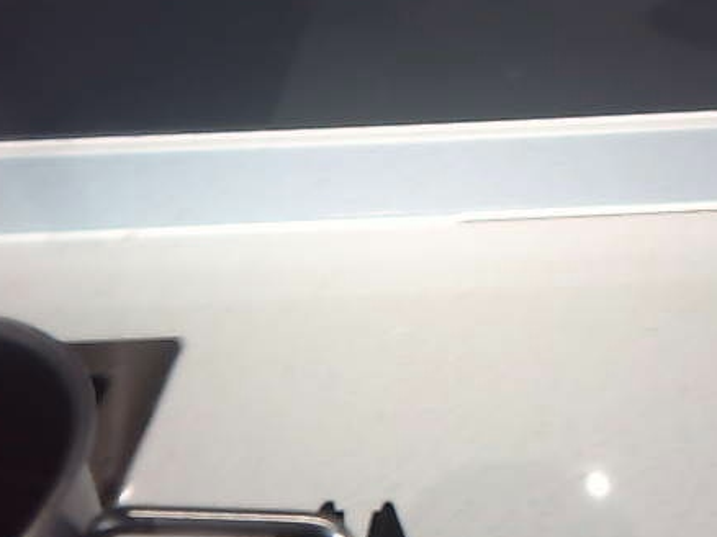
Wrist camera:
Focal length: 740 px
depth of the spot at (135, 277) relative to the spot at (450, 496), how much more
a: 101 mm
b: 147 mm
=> b
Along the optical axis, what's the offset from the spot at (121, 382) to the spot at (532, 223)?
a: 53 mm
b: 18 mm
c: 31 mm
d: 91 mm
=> d
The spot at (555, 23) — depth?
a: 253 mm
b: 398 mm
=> b
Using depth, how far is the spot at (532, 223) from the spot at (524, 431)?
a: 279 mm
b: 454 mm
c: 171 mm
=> c
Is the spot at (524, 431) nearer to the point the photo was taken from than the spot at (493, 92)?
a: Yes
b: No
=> a
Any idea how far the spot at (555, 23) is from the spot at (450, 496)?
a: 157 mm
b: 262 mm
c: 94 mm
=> b
